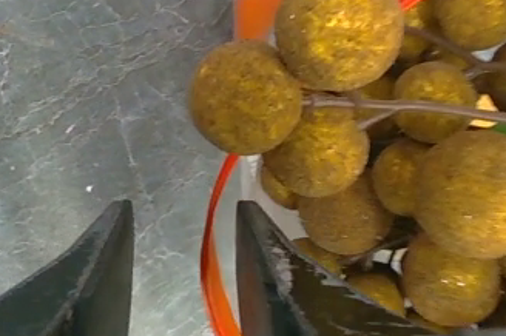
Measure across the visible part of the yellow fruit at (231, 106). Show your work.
Real size ~ 1.9 cm
Endpoints: (199, 130), (285, 69)
Apparent size = sqrt((285 - 199)**2 + (130 - 69)**2) = 105 px
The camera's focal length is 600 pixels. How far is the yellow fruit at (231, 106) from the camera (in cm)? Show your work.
Depth = focal length * real size / apparent size = 600 * 1.9 / 105 = 10.9 cm
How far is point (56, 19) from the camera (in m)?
0.264
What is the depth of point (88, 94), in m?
0.267
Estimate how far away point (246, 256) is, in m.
0.120
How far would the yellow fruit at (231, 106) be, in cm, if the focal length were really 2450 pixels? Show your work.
Depth = focal length * real size / apparent size = 2450 * 1.9 / 105 = 44.3 cm
